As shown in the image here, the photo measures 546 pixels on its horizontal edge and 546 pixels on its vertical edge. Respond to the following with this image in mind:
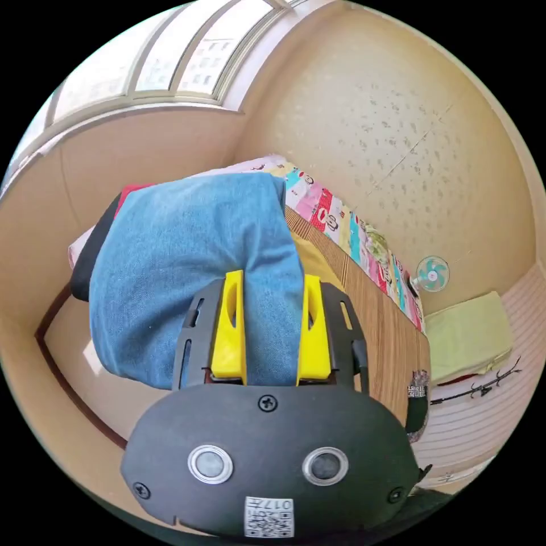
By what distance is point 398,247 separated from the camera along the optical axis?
1414mm

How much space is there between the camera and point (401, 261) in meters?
1.486

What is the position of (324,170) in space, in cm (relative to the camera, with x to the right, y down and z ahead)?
(47.4, -102.9, 126.9)

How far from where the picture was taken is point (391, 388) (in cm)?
66.9

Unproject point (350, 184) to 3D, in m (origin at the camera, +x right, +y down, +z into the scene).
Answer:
(0.718, -0.895, 1.264)

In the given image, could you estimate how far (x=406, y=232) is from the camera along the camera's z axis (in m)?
1.280

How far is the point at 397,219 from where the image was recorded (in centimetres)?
126.0

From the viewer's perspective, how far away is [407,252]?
139.7 centimetres

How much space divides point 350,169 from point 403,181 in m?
0.520

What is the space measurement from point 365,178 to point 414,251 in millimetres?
952

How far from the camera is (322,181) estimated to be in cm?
134.8

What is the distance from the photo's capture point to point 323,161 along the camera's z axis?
3.979 feet

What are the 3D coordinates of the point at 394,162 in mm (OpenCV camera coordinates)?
(1063, -1026, 943)

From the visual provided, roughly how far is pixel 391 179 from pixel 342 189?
1.641 ft

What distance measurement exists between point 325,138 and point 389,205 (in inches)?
34.34

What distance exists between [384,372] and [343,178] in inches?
62.44

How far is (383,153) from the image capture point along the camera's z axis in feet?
3.069
